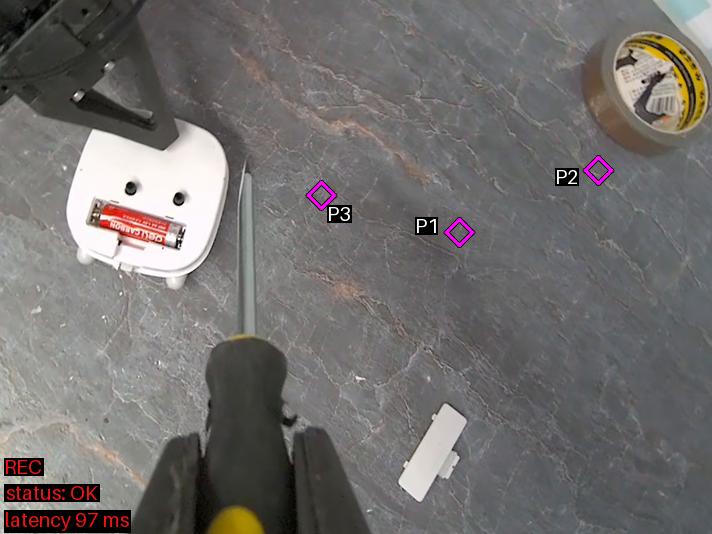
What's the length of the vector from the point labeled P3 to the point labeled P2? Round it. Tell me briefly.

The distance from the point labeled P3 to the point labeled P2 is 0.23 meters.

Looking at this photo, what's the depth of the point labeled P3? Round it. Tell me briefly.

In camera coordinates, the point labeled P3 has a depth of 0.34 meters.

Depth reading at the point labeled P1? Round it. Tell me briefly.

From where the picture was taken, the point labeled P1 is about 0.37 meters away.

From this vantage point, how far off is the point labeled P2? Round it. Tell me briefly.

The distance from the camera to the point labeled P2 is 0.42 meters.

